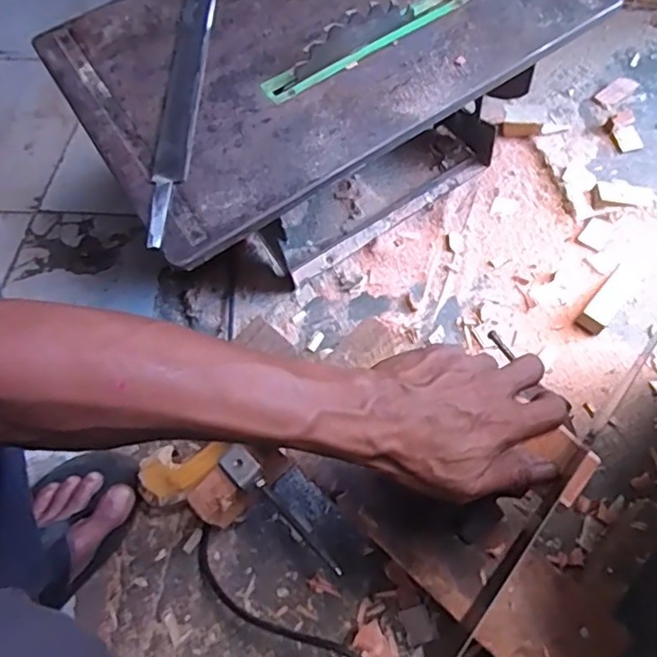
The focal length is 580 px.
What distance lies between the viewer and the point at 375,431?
36.6cm

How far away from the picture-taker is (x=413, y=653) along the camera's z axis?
0.549 meters

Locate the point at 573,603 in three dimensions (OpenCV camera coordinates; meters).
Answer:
(0.186, 0.207, 0.452)

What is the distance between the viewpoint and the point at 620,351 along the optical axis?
626 mm

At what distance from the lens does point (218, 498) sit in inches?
21.98

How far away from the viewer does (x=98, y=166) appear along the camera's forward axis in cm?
82.4

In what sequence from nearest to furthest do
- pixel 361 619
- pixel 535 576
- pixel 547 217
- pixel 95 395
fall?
1. pixel 95 395
2. pixel 535 576
3. pixel 361 619
4. pixel 547 217

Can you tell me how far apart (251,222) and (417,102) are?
187 mm

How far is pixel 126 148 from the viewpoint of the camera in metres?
0.523

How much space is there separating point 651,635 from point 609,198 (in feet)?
1.533

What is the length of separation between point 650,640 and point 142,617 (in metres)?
0.466

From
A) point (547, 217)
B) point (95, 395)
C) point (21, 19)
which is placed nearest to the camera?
point (95, 395)

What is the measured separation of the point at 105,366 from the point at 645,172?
27.28 inches

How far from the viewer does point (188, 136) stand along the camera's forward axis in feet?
1.688

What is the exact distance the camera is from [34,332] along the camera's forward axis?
1.015ft

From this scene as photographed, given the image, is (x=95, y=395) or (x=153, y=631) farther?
(x=153, y=631)

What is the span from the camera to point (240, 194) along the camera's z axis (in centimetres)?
49.0

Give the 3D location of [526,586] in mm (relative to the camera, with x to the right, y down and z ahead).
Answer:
(153, 197, 460)

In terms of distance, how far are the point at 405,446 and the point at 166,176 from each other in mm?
306

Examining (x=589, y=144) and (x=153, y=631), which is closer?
(x=153, y=631)

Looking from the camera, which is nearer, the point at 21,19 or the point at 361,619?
the point at 361,619

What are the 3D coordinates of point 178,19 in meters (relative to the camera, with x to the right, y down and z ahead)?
(-0.151, -0.313, 0.573)

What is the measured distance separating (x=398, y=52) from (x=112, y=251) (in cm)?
44.6
